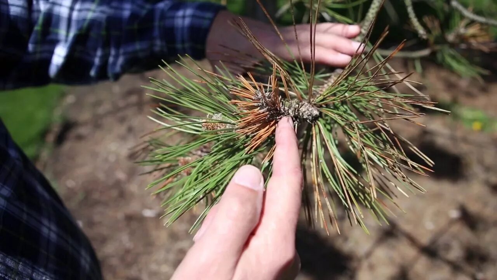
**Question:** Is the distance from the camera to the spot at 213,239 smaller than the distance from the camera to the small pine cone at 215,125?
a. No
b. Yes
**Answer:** b

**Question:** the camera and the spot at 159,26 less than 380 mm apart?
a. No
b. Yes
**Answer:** a

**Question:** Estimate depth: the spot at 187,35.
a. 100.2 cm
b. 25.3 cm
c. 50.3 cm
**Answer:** c

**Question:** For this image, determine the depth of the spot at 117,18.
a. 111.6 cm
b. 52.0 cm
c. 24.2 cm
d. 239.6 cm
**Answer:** b

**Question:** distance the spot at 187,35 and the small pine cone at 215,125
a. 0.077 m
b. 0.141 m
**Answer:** b

